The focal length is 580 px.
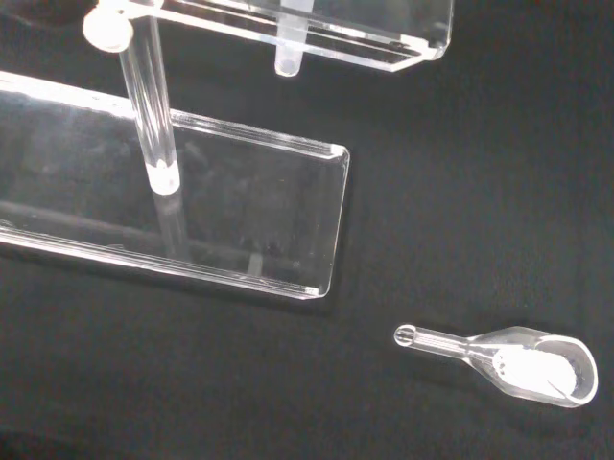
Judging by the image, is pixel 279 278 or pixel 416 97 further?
pixel 416 97

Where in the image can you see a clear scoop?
(523,360)

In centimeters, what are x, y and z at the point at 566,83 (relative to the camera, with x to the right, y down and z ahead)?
(17.3, -9.9, 39.8)

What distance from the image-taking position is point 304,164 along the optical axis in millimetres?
344

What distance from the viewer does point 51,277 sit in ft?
0.979

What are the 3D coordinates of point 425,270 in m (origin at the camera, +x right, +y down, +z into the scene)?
(0.065, 0.022, 0.329)

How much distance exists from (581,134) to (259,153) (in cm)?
21.0

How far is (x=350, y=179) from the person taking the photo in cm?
34.5

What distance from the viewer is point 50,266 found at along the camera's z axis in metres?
0.300

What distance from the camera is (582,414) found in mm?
310

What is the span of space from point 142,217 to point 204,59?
0.369 ft

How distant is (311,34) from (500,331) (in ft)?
0.695

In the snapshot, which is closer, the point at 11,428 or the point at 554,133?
the point at 11,428

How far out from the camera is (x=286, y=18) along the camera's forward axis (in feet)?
0.501

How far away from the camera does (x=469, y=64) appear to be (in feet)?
1.288

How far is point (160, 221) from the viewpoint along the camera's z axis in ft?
1.039

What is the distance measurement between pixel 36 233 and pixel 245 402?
138 millimetres

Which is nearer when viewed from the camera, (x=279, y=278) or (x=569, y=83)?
(x=279, y=278)
